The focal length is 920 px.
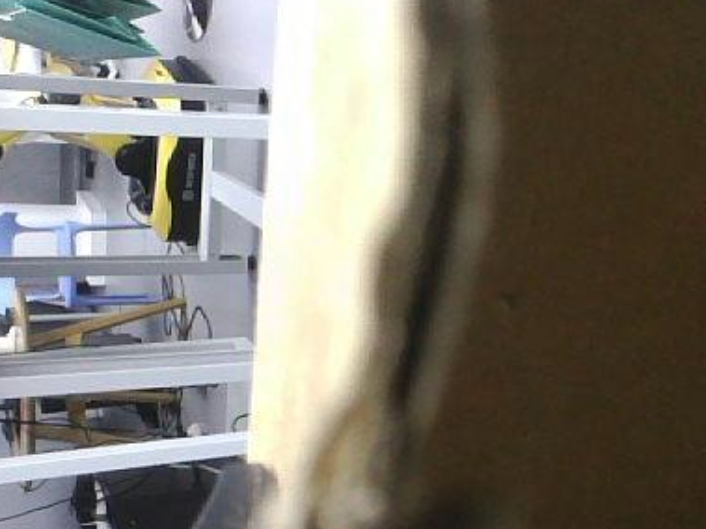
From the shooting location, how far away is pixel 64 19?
2.256 m

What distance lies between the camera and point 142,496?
9.096 feet

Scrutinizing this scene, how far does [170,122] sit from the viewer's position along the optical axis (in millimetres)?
2197

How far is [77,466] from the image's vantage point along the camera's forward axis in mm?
2455

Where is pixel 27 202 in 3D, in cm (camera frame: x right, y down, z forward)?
(-222.6, -42.9, 617.0)

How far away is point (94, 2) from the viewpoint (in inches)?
91.55

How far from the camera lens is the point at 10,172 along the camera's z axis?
6028mm

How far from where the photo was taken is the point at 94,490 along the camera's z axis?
3068mm

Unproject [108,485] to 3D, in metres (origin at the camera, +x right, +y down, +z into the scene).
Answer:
(-0.757, 0.688, 2.801)

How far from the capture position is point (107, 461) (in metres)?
2.382

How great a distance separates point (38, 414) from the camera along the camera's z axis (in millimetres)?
5338
